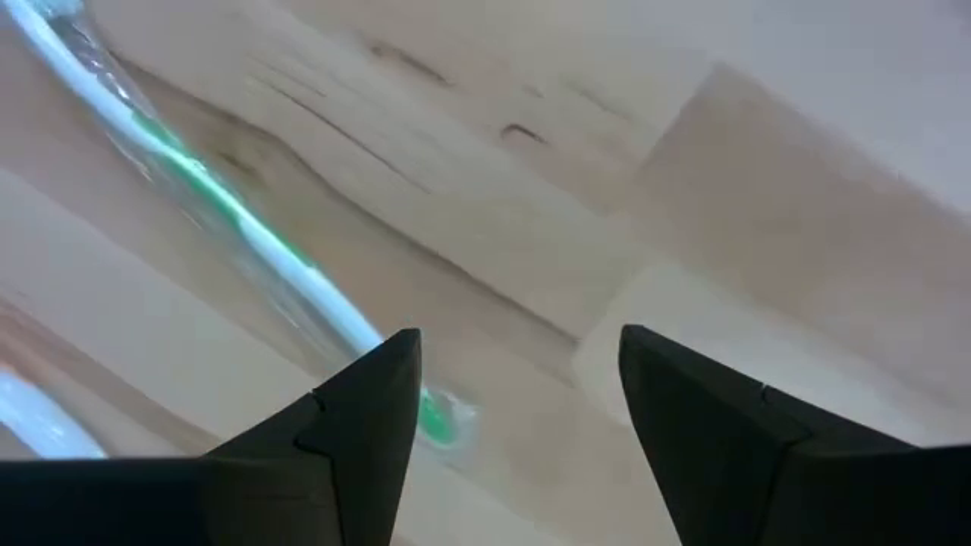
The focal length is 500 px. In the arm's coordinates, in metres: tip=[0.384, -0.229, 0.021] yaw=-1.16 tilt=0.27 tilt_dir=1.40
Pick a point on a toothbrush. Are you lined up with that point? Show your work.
Toothbrush: at (143, 137)
Where the gripper would land: (543, 318)
Gap right in the image ~ -0.117 m
Gap up in the image ~ 0.049 m
Image right, in the arm's axes = (cos(yaw), sin(yaw)) = (cos(-1.16), sin(-1.16)) = (0.399, -0.917)
Image up, in the arm's axes = (-sin(yaw), cos(yaw)) = (0.917, 0.399)
Move = gap right * image right + gap up * image up = -0.117 * (0.399, -0.917) + 0.049 * (0.917, 0.399) = (-0.002, 0.127) m
New position = tip + move = (0.384, -0.229) + (-0.002, 0.127) = (0.382, -0.102) m
Length of the move = sqrt((-0.002)**2 + 0.127**2) = 0.127 m
Lined up (within 0.02 m)? 0.127 >= 0.02, so no
